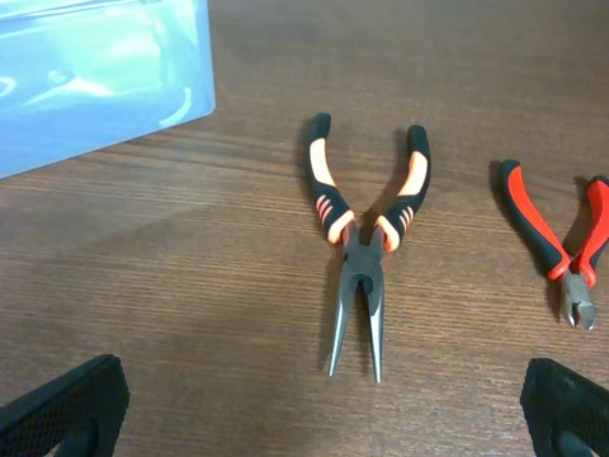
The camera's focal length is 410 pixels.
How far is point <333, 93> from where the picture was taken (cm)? It's roughly 30.0 centimeters from the lens.
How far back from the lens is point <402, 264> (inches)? The camera is 8.8 inches from point <402, 264>.
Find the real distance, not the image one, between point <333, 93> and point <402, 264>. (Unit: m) I'd say 0.145 meters.
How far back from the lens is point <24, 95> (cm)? It's about 21.0 centimeters away.
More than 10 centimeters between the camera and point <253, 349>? yes
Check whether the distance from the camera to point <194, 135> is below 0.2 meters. no
